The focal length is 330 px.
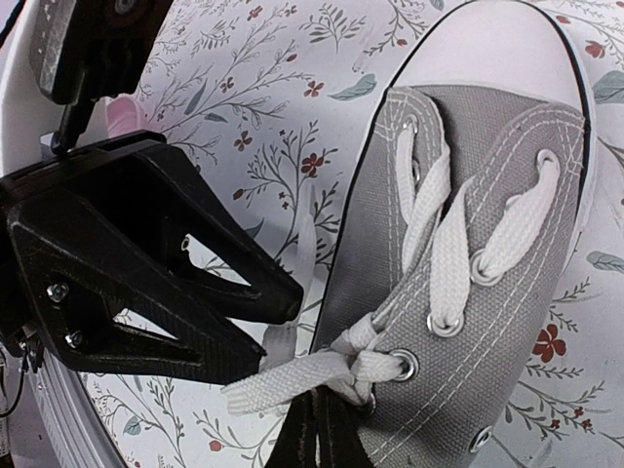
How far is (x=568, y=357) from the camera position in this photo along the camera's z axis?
3.56 inches

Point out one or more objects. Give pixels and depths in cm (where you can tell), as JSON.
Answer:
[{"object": "grey sneaker", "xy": [507, 195], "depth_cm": 7.1}, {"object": "lace", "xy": [283, 380]}]

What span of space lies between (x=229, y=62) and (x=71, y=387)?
36.3 centimetres

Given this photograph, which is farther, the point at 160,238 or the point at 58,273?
the point at 160,238

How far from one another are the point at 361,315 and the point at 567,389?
0.085m

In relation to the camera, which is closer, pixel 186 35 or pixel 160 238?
pixel 160 238

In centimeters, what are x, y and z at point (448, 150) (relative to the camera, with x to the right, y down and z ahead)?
(3.7, -2.3, 8.5)

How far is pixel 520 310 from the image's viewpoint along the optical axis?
0.067 m

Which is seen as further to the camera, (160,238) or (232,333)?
(160,238)

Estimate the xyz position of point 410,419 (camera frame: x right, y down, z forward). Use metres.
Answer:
(0.024, 0.047, 0.072)

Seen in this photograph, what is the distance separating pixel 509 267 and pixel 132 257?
0.306ft

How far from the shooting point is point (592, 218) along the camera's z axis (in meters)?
0.096

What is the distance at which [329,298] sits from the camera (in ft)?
0.377

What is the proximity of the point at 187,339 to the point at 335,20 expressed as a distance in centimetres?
20.4

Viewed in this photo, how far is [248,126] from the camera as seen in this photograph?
20.1 cm

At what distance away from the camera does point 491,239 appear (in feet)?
0.229

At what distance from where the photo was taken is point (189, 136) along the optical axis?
23.4 cm

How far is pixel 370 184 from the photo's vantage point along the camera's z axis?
0.382 feet
